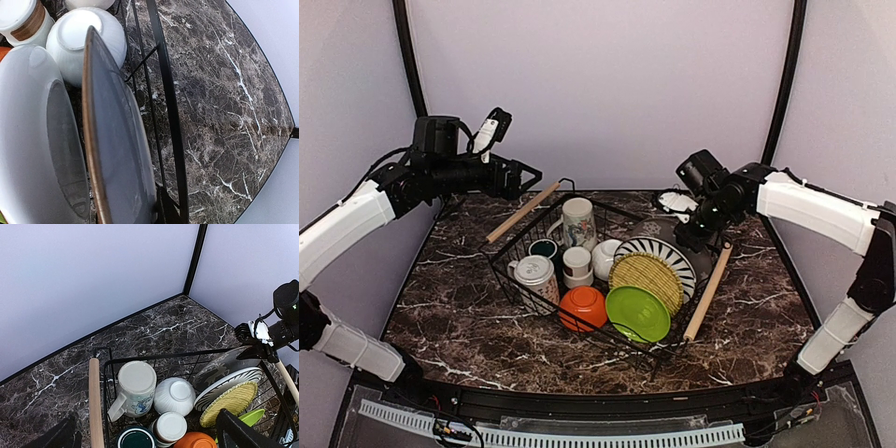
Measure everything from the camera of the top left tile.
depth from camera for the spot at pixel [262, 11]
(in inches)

Roughly 10.8 in.

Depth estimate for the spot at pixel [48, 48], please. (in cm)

Roughly 15.8 cm.

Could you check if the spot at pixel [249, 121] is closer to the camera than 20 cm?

No.

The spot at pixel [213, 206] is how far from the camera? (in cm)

Roughly 29.1 cm.

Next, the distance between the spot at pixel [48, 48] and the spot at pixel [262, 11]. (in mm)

Roughly 466 mm.

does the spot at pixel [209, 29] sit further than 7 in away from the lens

Yes.

